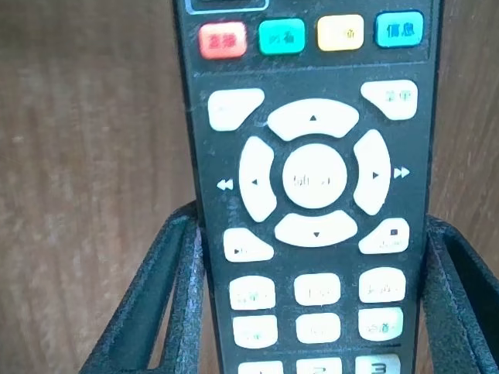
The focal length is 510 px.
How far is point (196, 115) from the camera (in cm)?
9.7
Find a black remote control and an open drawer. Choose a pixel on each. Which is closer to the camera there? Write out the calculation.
Black remote control: pixel (314, 178), depth ≈ 10.2 cm
Open drawer: pixel (48, 147), depth ≈ 18.5 cm
Compare the depths: 10.2 < 18.5
Closer: black remote control
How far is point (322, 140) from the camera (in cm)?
9.9
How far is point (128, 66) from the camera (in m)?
0.17
